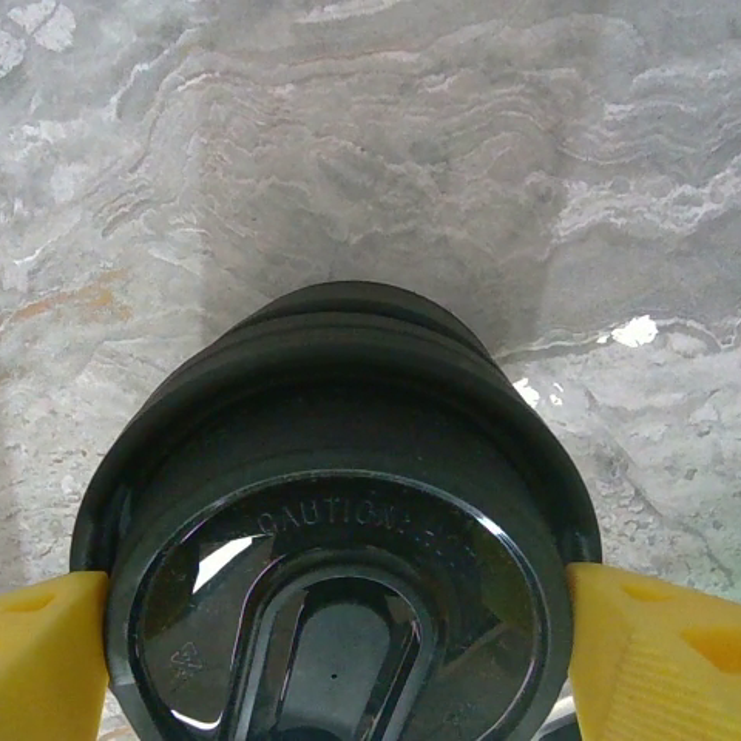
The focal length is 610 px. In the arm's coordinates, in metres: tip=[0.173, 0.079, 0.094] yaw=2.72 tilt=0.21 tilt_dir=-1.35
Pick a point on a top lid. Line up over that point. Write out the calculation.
Top lid: at (329, 587)
Going straight down, the gripper lands at: (337, 599)
Gap right in the picture ≈ 0.000 m
Gap up in the picture ≈ 0.009 m
Picture right, in the arm's axes = (cos(yaw), sin(yaw)) = (cos(2.72), sin(2.72)) = (-0.912, 0.409)
Picture up, in the arm's axes = (-sin(yaw), cos(yaw)) = (-0.409, -0.912)
Move = gap right * picture right + gap up * picture up = 0.000 * (-0.912, 0.409) + 0.009 * (-0.409, -0.912) = (-0.004, -0.008) m
Goal = tip + move = (0.173, 0.079) + (-0.004, -0.008) = (0.169, 0.071) m
Distance to move = sqrt((-0.004)^2 + (-0.008)^2) = 0.009 m
Already lined up (within 0.02 m)? 0.009 < 0.02, so yes
